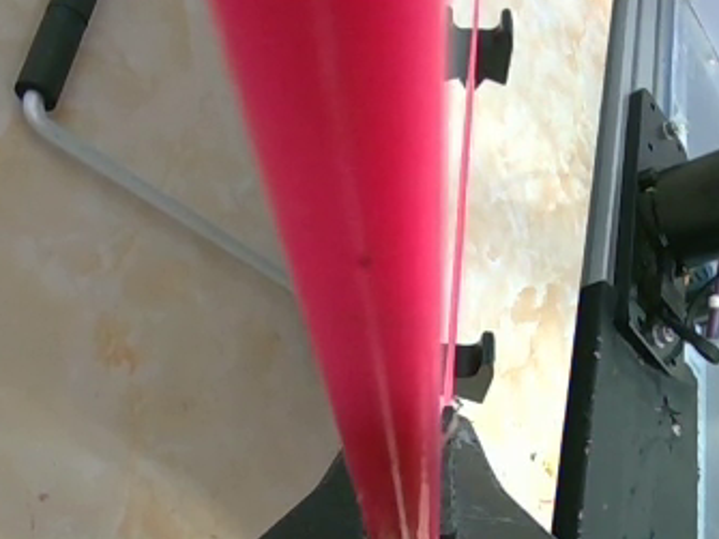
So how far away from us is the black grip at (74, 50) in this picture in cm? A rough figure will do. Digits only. 23
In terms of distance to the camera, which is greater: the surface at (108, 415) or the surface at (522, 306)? surface at (522, 306)
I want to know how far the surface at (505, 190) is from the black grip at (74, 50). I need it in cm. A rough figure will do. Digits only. 22
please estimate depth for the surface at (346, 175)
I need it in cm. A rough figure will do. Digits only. 5
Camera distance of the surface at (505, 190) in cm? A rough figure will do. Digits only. 39
